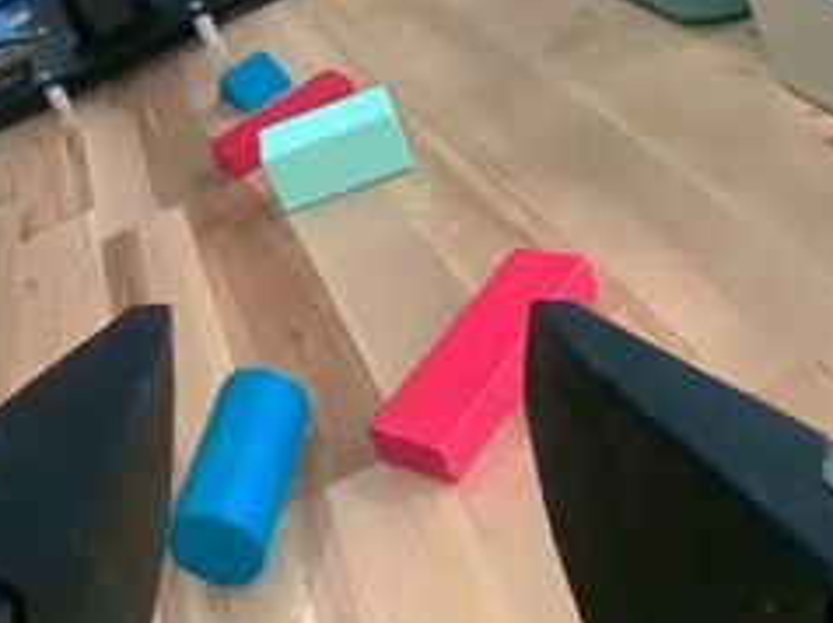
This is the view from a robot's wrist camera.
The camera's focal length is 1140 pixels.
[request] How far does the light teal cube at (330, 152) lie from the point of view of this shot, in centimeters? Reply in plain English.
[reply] The camera is separated from the light teal cube at (330, 152) by 50.0 centimeters.
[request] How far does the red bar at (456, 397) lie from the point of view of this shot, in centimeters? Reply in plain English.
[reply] The camera is separated from the red bar at (456, 397) by 34.3 centimeters.
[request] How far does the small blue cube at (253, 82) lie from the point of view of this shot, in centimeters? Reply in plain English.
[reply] The camera is separated from the small blue cube at (253, 82) by 63.3 centimeters.
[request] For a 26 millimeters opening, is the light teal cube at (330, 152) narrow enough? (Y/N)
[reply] N
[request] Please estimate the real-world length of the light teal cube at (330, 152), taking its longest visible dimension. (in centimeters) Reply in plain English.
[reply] In real life, the light teal cube at (330, 152) is about 6.2 centimeters long.
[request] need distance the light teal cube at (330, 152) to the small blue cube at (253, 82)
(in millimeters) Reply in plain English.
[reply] Measured point to point, the light teal cube at (330, 152) and the small blue cube at (253, 82) are 143 millimeters apart.
